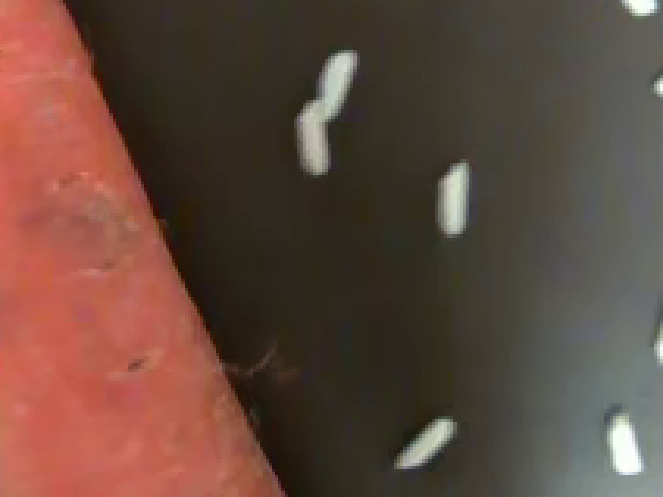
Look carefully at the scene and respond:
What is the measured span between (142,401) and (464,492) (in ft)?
0.130

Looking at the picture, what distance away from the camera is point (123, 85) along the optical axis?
0.323ft

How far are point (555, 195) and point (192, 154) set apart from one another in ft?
0.117

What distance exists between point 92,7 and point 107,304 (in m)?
0.032

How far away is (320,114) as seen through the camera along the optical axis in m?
0.099

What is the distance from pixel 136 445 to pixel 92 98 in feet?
0.100

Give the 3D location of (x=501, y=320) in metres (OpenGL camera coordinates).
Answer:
(0.017, -0.007, -0.103)

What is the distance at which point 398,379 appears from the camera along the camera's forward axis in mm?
104

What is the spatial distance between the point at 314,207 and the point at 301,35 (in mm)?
17

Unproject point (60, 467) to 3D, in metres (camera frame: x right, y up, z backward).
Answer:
(-0.022, -0.018, -0.081)

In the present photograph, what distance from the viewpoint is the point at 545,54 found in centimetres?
9.9

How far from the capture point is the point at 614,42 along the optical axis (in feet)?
0.323

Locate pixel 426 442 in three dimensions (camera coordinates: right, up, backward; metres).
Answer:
(0.010, -0.020, -0.105)

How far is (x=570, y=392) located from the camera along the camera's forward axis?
104 millimetres

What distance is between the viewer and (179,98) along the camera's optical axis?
0.099m

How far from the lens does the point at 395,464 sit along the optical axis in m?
0.105

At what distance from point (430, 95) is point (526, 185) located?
0.013 m

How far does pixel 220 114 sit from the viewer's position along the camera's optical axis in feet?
0.325
